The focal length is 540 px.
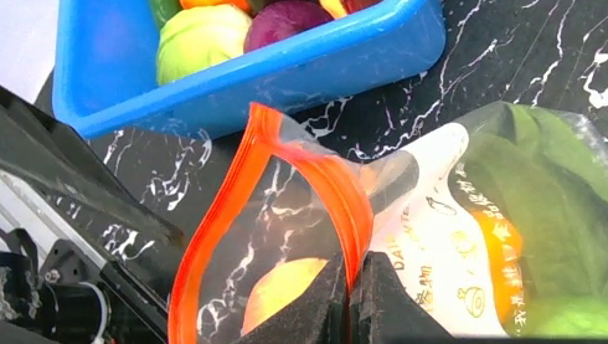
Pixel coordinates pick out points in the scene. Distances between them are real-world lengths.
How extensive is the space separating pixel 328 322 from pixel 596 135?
0.308 m

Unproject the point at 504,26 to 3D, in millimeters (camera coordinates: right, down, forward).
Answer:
(150, -109, 391)

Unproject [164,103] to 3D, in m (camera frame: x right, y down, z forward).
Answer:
(-0.090, -0.045, 0.376)

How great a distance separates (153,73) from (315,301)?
0.433 meters

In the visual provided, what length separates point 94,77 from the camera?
45.2cm

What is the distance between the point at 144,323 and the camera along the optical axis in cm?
50.5

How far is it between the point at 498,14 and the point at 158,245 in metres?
0.362

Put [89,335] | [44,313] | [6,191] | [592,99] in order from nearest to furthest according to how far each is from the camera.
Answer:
[592,99]
[44,313]
[89,335]
[6,191]

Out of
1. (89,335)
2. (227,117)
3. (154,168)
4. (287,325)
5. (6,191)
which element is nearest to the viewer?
(287,325)

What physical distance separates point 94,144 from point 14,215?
140 mm

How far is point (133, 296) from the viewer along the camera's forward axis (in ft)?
1.711

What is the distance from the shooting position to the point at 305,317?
0.320 ft

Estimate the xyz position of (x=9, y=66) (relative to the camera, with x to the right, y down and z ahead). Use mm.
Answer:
(-347, -124, 704)

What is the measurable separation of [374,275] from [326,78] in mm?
273

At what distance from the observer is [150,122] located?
0.413 meters

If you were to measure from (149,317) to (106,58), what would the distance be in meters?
0.227

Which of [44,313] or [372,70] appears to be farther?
[44,313]

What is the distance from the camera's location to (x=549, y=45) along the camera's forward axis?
1.210 ft

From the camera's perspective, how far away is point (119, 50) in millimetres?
480

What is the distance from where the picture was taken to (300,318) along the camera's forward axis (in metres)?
0.098

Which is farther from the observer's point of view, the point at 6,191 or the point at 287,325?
the point at 6,191

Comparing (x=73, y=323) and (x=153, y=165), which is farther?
(x=153, y=165)

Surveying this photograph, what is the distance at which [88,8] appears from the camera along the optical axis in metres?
0.467
